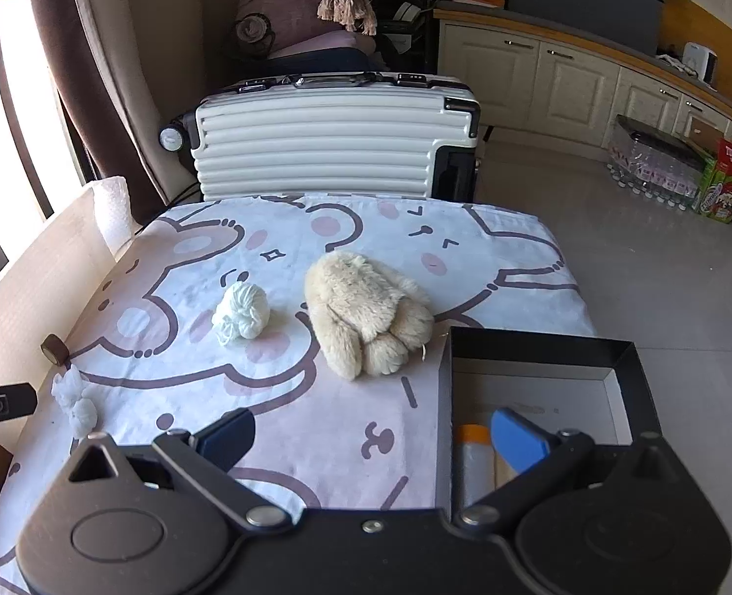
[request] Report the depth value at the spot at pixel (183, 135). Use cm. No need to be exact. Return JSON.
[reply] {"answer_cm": 54}
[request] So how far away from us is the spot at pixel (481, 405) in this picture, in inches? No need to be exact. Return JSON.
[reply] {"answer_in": 13}
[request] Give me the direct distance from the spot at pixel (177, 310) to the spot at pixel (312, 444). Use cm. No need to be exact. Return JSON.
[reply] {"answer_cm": 26}
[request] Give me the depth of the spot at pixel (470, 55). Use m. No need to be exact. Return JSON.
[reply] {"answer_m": 1.08}
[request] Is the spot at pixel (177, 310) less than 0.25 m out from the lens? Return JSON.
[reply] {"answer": false}
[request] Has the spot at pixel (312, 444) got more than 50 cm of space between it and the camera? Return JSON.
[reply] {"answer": false}
